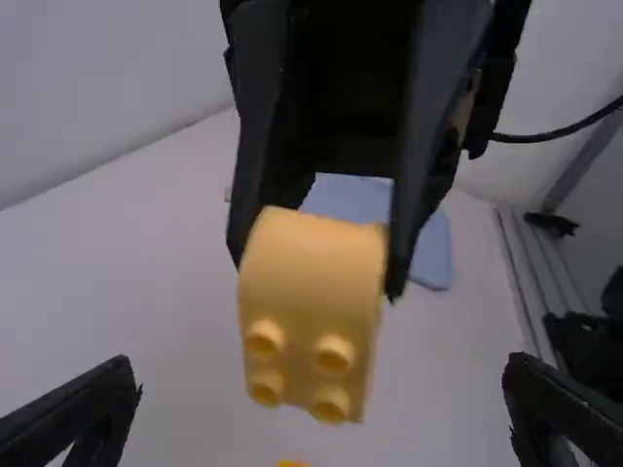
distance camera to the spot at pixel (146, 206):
21 inches
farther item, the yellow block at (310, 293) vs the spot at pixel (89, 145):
The spot at pixel (89, 145)
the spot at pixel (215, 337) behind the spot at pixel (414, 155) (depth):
12 inches
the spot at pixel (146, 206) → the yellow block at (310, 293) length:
20 inches
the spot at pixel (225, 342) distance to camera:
15 inches
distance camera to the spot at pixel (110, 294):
15 inches
